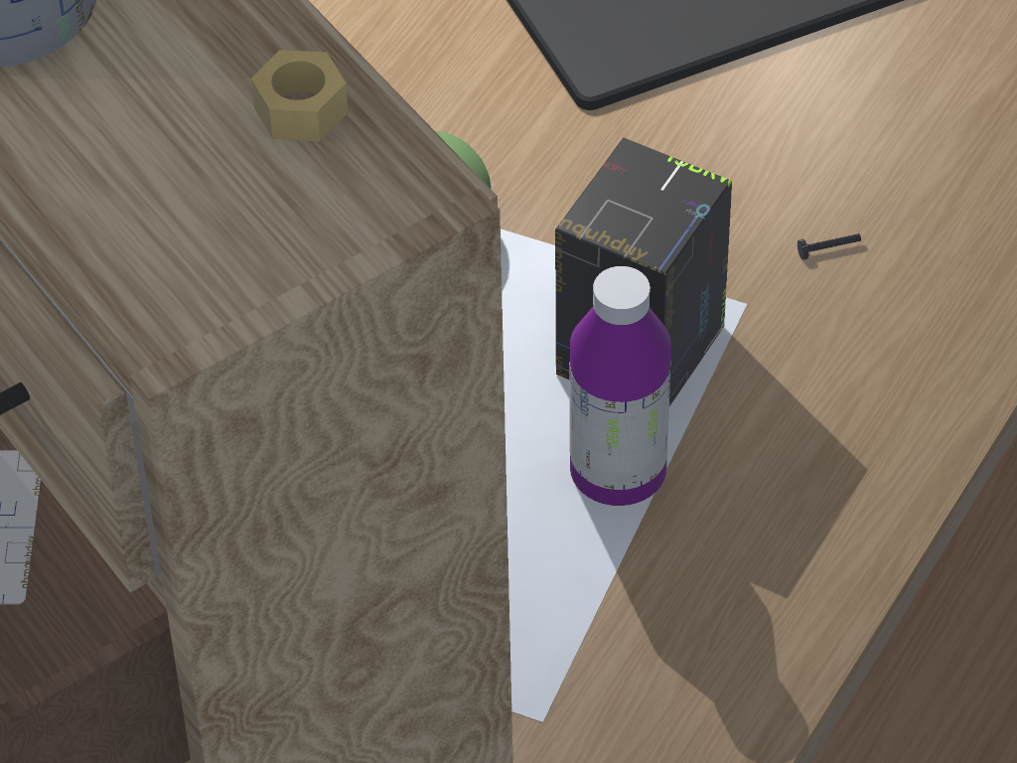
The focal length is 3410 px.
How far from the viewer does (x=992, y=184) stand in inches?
81.01

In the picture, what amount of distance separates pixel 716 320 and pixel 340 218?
696 mm

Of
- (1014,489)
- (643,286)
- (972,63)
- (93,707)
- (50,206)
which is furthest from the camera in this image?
(1014,489)

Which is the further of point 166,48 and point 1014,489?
point 1014,489

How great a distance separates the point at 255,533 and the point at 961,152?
2.772 feet

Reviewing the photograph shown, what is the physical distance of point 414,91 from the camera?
2113mm

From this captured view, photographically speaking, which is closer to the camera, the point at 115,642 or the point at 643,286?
the point at 115,642

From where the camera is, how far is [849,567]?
188.0cm

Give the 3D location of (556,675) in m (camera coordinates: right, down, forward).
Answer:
(0.026, 0.158, 1.837)

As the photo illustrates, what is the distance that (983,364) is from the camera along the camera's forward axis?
6.462 feet

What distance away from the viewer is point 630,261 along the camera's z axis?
1.856 m

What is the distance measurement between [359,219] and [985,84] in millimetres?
893

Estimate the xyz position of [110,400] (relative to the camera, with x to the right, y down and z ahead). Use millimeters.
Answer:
(-148, 7, 1265)

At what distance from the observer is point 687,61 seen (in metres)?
2.110

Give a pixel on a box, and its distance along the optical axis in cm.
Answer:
(653, 238), 186.4 cm

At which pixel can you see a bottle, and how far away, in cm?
[620, 392], 183.0 cm

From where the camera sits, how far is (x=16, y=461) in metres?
1.568

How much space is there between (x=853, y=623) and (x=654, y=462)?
0.142m

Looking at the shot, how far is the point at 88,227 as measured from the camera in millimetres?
1298
